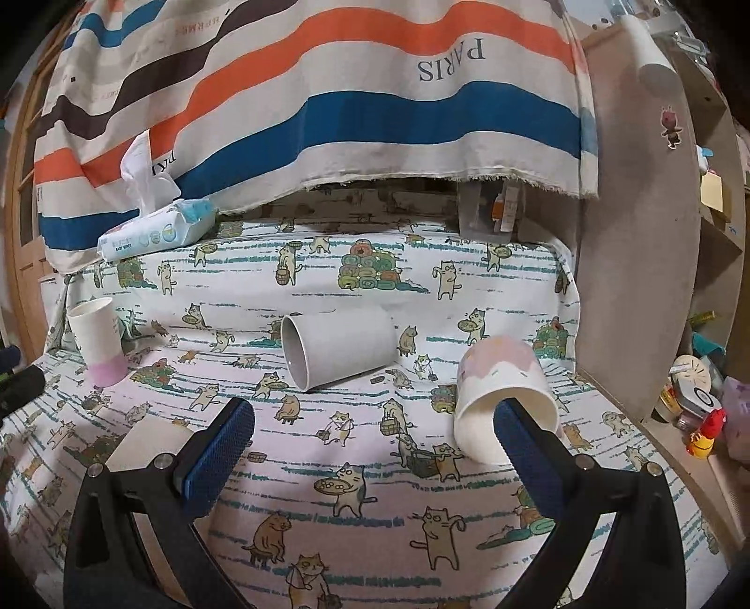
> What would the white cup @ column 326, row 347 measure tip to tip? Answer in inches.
5.2 in.
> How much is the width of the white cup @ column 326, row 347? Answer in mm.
70 mm.
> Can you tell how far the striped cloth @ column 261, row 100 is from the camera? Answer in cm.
29.0 cm.
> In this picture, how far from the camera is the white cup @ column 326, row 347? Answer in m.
0.271 m.
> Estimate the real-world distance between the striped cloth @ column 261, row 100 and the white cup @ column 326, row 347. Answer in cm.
34.5 cm.
